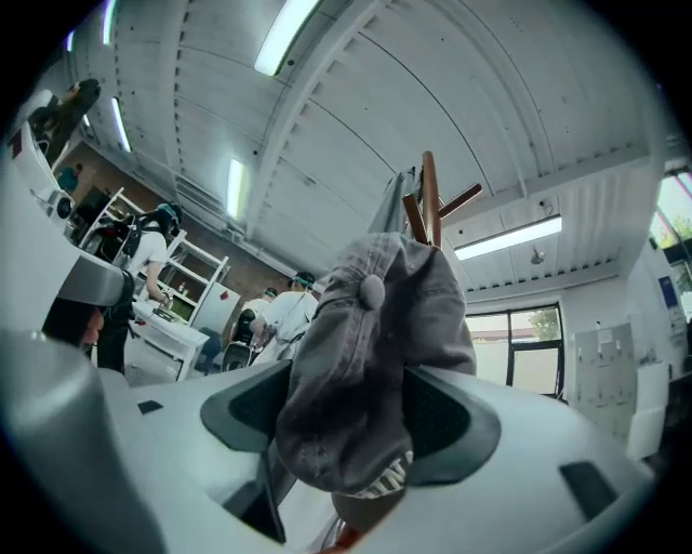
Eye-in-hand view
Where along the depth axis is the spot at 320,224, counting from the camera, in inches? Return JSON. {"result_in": 98.4}
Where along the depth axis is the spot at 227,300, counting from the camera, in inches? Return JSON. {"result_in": 100.6}
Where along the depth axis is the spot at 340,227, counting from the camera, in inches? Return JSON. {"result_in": 96.6}
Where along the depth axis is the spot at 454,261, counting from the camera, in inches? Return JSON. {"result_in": 87.8}
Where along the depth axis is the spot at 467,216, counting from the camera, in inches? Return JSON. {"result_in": 57.2}
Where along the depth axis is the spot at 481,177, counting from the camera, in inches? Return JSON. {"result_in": 46.5}
